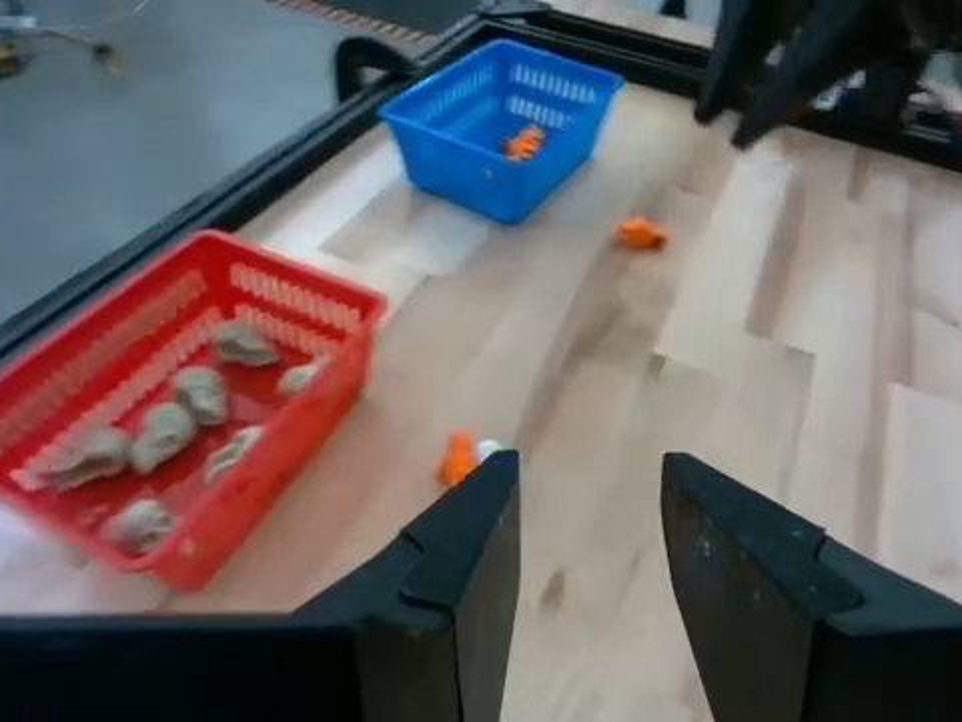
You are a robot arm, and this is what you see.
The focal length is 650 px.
the red basket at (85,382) depth from viewpoint:
11.3 inches
fingertip-to-red basket lateral offset:
8.3 inches to the left
